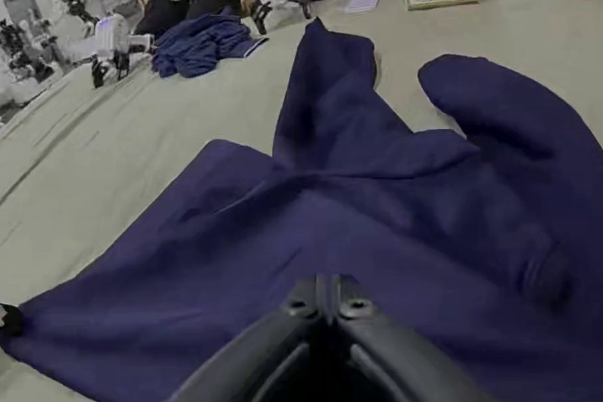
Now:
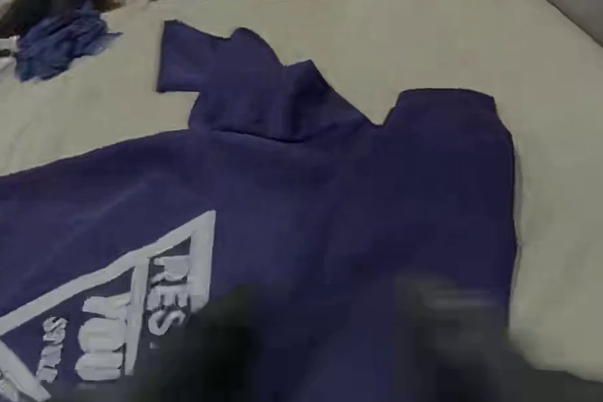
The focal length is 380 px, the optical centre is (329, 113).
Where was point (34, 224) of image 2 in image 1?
[196, 214]
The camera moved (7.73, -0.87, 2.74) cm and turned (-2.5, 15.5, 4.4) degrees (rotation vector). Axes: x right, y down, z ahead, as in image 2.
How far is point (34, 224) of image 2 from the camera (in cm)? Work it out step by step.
Match in image 1: (196, 214)
Lens distortion: too large to triangulate
Estimated depth ~ 31.0 cm
